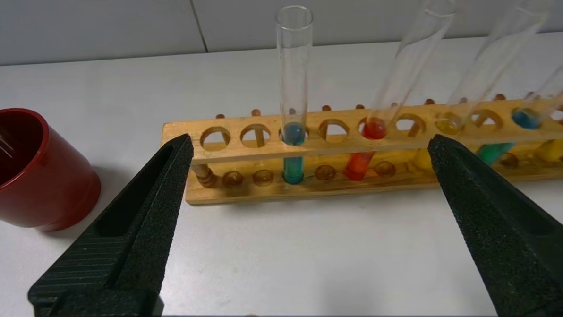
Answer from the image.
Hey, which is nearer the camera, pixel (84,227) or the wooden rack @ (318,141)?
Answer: The wooden rack @ (318,141)
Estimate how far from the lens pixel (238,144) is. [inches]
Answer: 9.0 in
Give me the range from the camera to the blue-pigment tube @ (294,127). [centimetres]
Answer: 20.9 cm
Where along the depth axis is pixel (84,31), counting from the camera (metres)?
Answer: 0.379 m
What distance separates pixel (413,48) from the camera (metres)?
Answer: 0.161 m
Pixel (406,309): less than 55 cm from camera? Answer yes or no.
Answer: Yes
